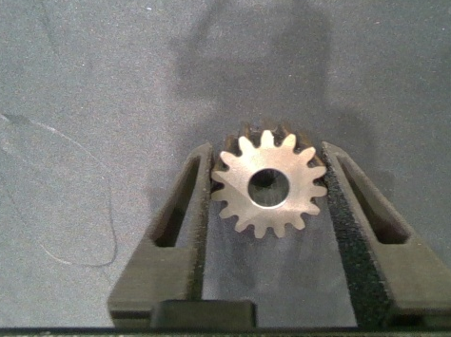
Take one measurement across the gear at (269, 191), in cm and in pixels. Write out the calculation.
Physical size ≈ 3.6 cm
Edges: (269, 130), (269, 226)
Apparent size = 226 - 130 = 96 px
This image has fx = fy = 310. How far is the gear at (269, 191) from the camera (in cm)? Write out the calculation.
Depth = focal length × physical size / apparent size = 310 × 3.6 / 96 = 11.6 cm
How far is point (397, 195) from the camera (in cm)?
13.5
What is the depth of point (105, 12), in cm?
11.4
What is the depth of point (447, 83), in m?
0.118
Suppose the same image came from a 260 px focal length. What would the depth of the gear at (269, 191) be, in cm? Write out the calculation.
Depth = focal length × physical size / apparent size = 260 × 3.6 / 96 = 9.8 cm
